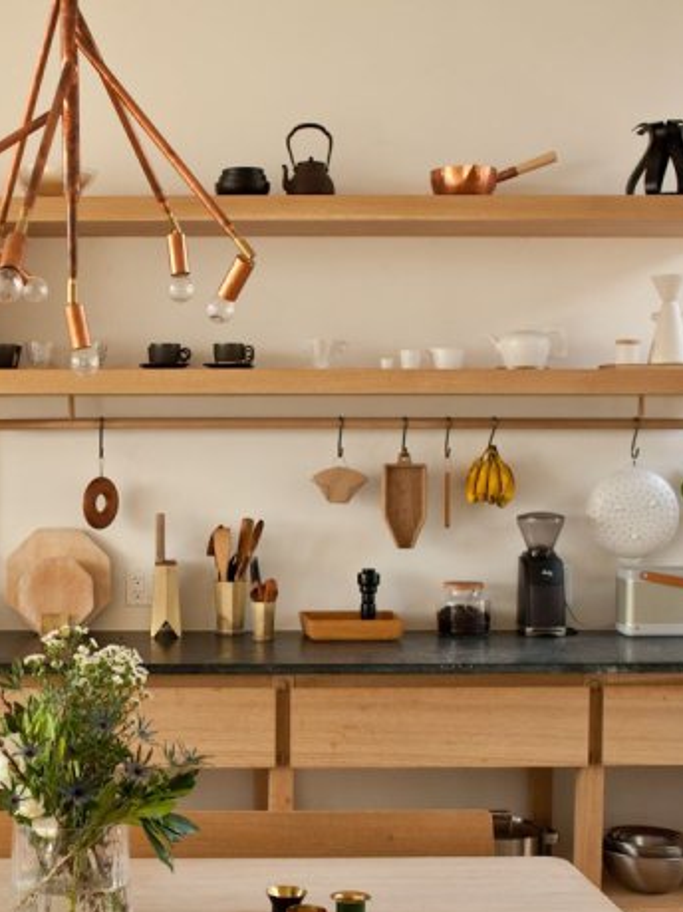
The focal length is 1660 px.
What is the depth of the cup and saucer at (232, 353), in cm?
457.8
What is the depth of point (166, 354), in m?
4.574
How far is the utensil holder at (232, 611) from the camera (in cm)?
471.9
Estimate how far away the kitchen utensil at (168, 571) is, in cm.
468.8
